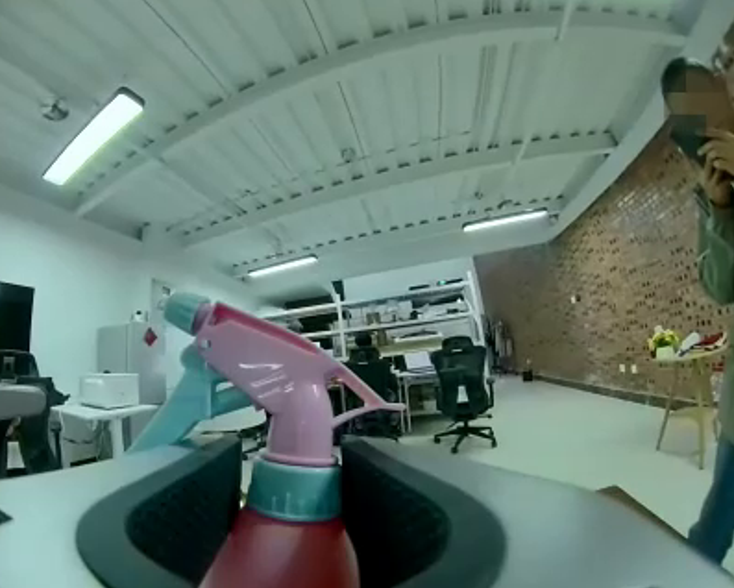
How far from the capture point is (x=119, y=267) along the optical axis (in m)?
2.299

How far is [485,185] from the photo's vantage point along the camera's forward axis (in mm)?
3356

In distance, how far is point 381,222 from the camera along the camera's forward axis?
3.941 m

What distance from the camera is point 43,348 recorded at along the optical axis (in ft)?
4.557

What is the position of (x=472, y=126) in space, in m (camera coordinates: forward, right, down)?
(2.373, 1.012, -1.485)

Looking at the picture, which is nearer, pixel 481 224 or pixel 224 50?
pixel 224 50

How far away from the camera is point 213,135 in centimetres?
185.9

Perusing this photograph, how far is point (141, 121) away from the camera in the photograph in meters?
1.451

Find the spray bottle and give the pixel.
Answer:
(274,570)

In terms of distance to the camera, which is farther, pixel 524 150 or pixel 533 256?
pixel 533 256

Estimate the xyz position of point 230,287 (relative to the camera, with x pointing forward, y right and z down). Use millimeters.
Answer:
(4126, -2171, -110)

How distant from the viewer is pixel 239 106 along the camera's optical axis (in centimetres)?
154.7

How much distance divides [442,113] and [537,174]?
175.5cm

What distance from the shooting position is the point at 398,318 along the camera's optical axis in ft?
13.022

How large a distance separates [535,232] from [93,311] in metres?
5.786

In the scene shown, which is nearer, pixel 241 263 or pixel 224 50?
pixel 224 50

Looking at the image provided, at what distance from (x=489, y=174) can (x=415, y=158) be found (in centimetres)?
102.5

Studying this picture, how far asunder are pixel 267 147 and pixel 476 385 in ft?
9.232
